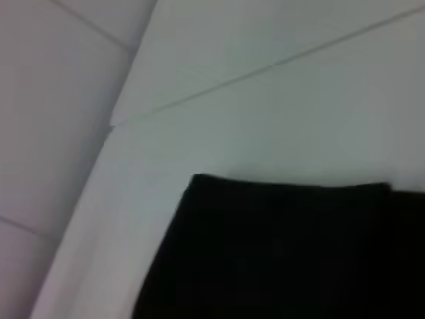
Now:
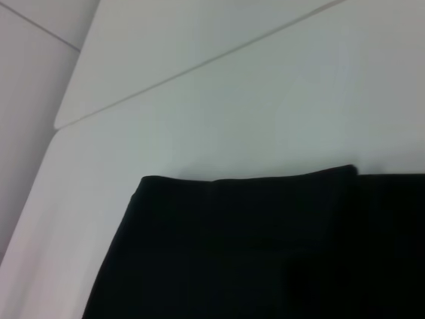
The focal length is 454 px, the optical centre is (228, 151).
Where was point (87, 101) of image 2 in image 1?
[142, 101]
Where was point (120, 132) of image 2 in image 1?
[173, 133]
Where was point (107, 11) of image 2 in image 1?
[164, 16]
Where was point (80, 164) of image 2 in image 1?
[134, 160]
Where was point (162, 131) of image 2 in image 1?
[213, 134]
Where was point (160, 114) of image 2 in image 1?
[212, 118]
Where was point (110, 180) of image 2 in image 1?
[163, 178]
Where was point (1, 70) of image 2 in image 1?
[65, 69]
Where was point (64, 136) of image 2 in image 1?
[119, 133]
